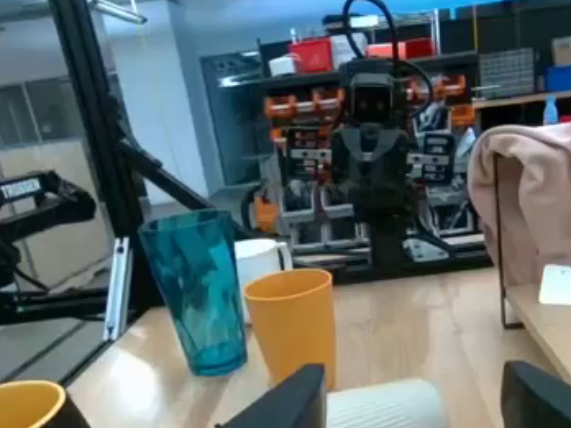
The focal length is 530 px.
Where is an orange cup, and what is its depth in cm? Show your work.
Pixel: (302, 333)
Edges: (255, 333), (334, 328)
Span in pixels = sqrt((334 - 255)^2 + (333 - 328)^2) = 79 px
True span: about 6.7 cm
Depth = focal length * true span / span in pixels = 530 * 6.7 / 79 = 44.9 cm
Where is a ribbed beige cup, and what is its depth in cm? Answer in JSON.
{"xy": [386, 418], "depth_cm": 32.8}
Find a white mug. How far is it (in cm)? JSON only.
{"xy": [258, 251], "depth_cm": 62.3}
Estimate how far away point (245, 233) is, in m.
0.73
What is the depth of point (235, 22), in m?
4.73
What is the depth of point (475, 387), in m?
0.45
